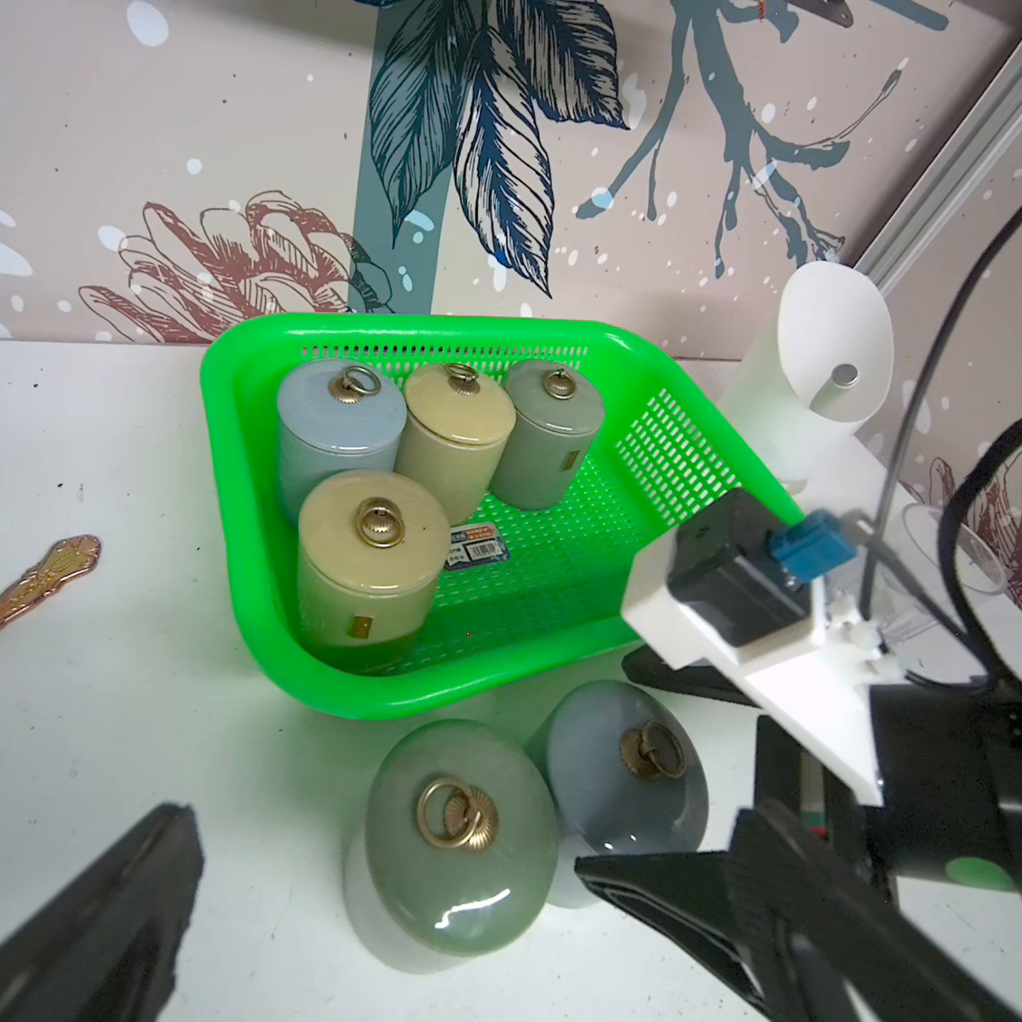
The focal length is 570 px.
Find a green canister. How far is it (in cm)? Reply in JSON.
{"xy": [554, 395], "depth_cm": 41.2}
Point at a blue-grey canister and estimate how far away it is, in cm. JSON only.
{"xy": [338, 399], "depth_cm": 34.6}
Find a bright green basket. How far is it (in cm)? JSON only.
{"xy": [525, 615], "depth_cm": 40.3}
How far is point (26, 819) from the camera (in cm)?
26.0
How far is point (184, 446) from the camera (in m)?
0.420
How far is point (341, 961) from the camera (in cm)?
25.8
